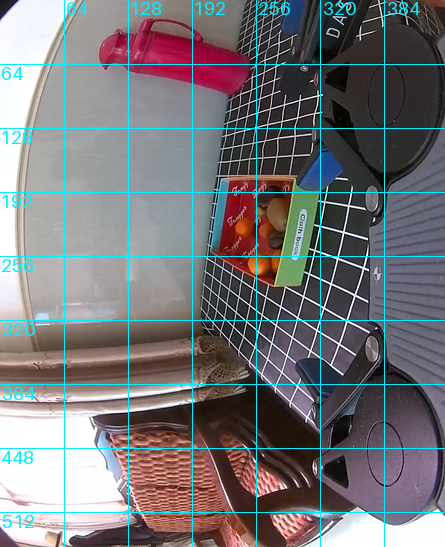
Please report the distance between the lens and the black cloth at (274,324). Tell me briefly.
Approximately 47.1 cm.
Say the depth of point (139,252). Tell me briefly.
67.0 cm, roughly.
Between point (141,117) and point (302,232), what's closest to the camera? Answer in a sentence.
The closer one is point (302,232).
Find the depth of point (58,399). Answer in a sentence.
It's roughly 50.8 cm from the lens.
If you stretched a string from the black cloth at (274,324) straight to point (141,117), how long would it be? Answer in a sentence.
I'd say 60.2 cm.
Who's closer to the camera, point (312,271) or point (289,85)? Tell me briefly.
point (289,85)
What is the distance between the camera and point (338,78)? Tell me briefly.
Maybe 6.9 cm.
